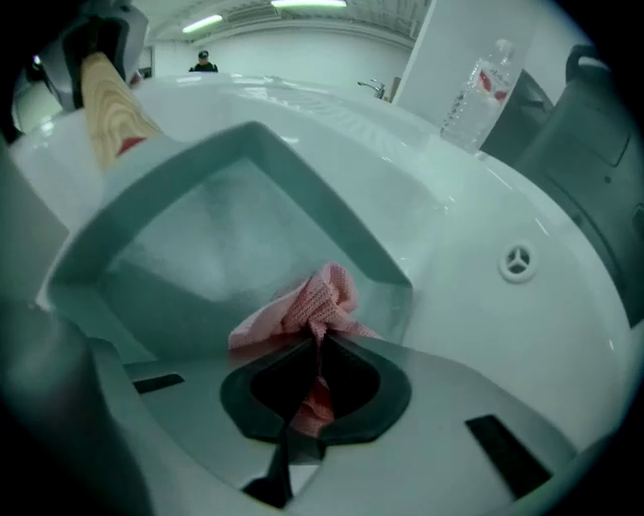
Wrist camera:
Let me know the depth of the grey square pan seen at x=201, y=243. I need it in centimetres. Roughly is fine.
8 centimeters
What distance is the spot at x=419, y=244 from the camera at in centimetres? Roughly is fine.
14 centimeters
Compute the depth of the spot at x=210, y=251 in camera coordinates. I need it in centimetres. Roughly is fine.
8 centimeters
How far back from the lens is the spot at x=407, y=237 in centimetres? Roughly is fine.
15 centimeters
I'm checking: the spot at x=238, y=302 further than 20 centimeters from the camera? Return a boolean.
false
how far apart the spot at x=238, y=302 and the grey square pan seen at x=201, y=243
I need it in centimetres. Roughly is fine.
5 centimeters
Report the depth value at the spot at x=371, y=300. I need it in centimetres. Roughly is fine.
13 centimeters
